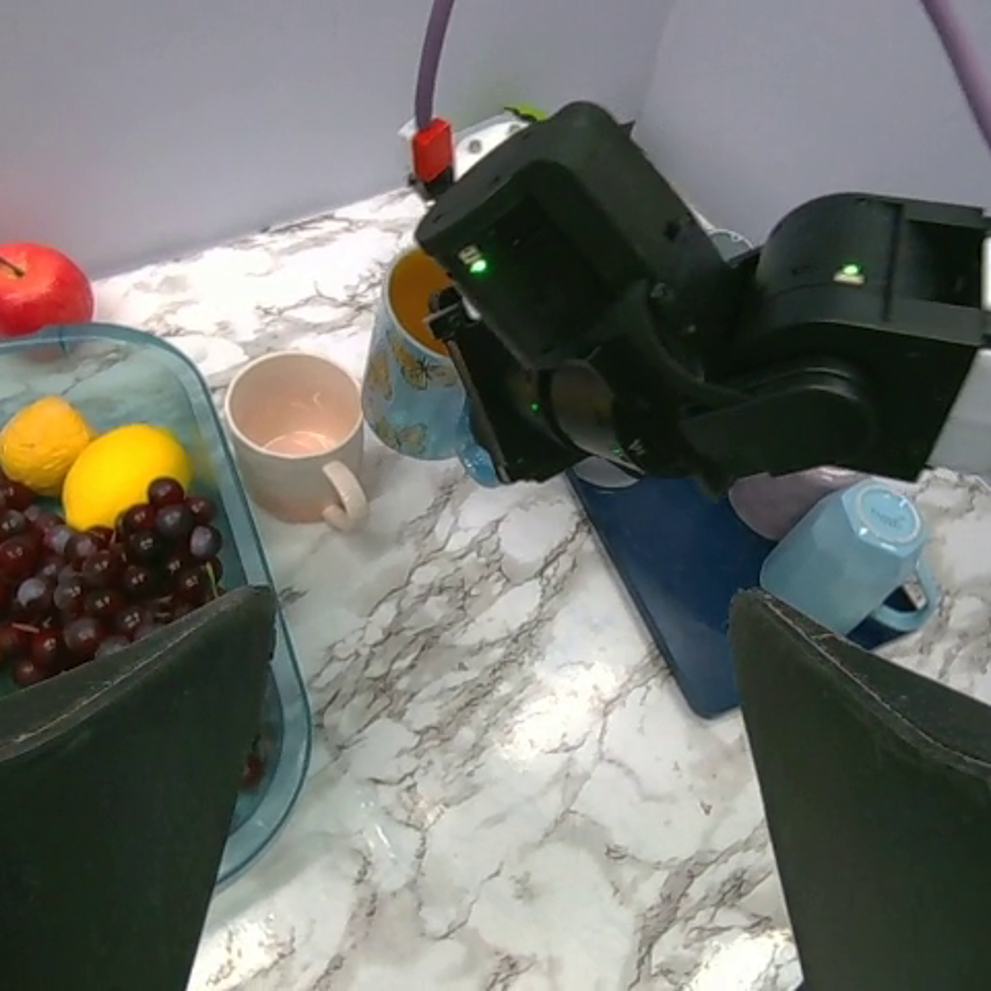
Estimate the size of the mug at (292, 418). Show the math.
Real span ≈ 11.6 cm
Endpoints: (289, 353), (299, 522)
Span in the image = √((299 − 289)² + (522 − 353)²) = 169 px
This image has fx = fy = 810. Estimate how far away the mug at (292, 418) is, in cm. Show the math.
Distance = focal length × real span / span in the image = 810 × 11.6 / 169 = 55.6 cm
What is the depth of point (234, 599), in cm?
13.5
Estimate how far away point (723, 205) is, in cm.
88.3
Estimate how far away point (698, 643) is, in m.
0.583
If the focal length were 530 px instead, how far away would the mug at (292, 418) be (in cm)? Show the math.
Distance = focal length × real span / span in the image = 530 × 11.6 / 169 = 36.4 cm
